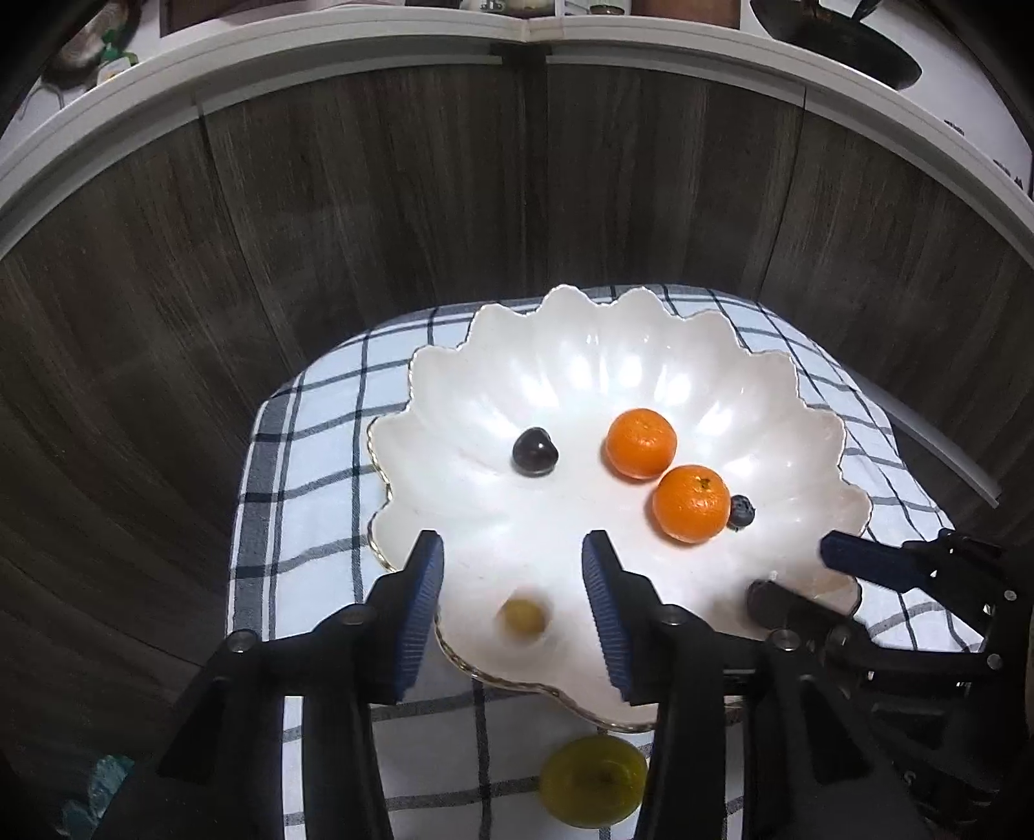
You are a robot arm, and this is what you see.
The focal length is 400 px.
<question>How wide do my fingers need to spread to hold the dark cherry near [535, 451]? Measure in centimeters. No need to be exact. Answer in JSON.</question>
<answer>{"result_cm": 3}</answer>
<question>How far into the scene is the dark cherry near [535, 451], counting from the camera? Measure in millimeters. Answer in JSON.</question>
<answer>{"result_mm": 239}</answer>
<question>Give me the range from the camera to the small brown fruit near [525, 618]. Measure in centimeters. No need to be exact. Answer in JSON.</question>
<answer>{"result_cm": 18}</answer>
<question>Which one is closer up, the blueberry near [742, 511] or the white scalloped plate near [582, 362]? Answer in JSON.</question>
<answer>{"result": "blueberry"}</answer>
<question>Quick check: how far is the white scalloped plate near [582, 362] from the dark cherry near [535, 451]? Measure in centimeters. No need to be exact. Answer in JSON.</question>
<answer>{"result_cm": 9}</answer>
